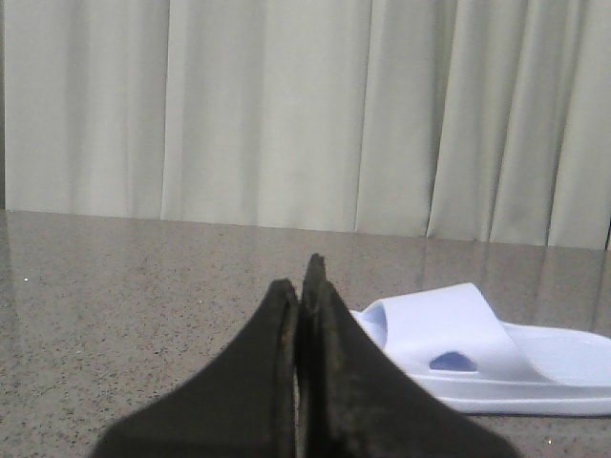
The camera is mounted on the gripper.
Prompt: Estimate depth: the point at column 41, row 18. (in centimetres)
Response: 70.5 cm.

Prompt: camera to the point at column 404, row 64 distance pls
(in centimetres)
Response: 71.2 cm.

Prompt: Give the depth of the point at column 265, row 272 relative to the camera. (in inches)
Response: 22.0 in.

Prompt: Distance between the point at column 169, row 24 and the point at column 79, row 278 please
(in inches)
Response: 15.9 in.

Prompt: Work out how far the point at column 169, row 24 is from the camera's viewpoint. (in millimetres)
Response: 703 mm.

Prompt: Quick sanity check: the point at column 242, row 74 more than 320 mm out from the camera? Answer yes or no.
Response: Yes.

